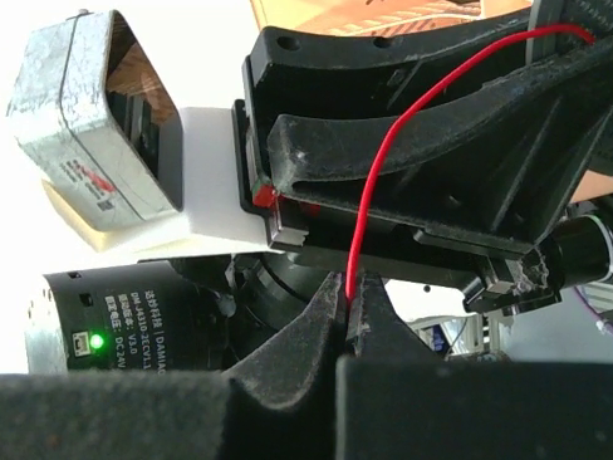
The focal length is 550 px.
Q: Length of the straight line joining pixel (171, 226) and the silver metal box seen at (87, 112)?
A: 0.084 metres
B: 0.052 metres
A: B
Q: Please tell me the depth of pixel (465, 194) as seen from the camera.
A: 0.248 metres
B: 0.176 metres
C: 0.350 metres
D: 0.493 metres
A: B
Q: Which of the two, pixel (171, 226) or the silver metal box seen at (87, 112), is further from the camera?
A: pixel (171, 226)
B: the silver metal box seen at (87, 112)
A: A
Q: Pixel (465, 194) from pixel (518, 339), distance?
A: 0.724 metres
B: 0.367 metres
A: A
Q: Camera distance of pixel (421, 128)?
A: 0.152 metres
B: 0.036 metres
C: 0.074 metres
A: A
Q: What depth does the camera see pixel (544, 25) at?
A: 0.041 metres
B: 0.150 metres
C: 0.289 metres
D: 0.078 metres
A: B
